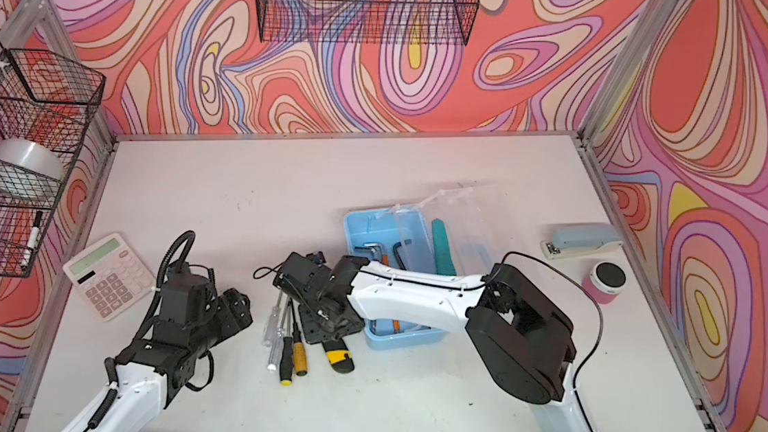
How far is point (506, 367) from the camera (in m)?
0.52
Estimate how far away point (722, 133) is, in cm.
85.2
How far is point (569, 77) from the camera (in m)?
1.17
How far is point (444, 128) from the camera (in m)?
1.27
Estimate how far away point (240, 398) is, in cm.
85.2
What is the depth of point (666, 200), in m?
1.00
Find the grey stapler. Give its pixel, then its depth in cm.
(569, 237), 98.6 cm
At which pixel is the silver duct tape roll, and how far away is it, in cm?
(17, 171), 70.7 cm
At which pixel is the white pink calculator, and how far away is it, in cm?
(113, 278), 95.8 cm
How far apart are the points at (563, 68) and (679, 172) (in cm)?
34.0
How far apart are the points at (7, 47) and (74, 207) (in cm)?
40.0
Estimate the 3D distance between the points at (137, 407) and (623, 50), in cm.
114.7
